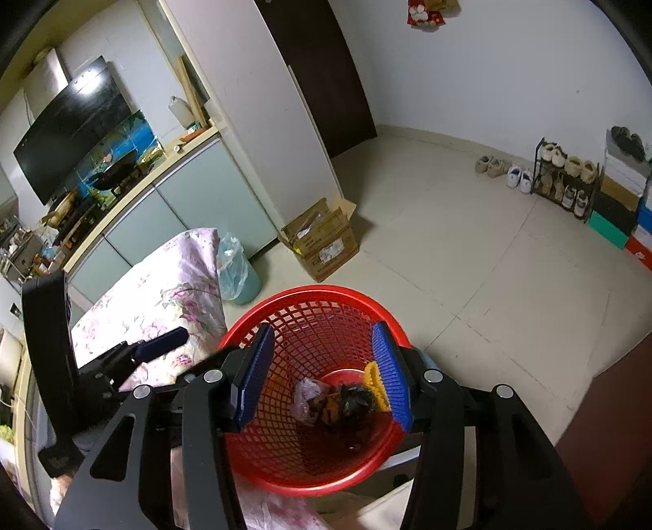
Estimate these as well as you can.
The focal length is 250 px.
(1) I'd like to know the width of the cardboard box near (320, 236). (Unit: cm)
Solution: Best guess: 30.5 cm.
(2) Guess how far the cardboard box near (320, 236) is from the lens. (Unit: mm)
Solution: The cardboard box near (320, 236) sits about 1039 mm away.
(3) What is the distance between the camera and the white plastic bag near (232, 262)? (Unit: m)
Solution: Looks like 1.074 m.
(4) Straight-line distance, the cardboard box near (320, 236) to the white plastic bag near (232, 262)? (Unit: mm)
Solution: Estimated: 412 mm.
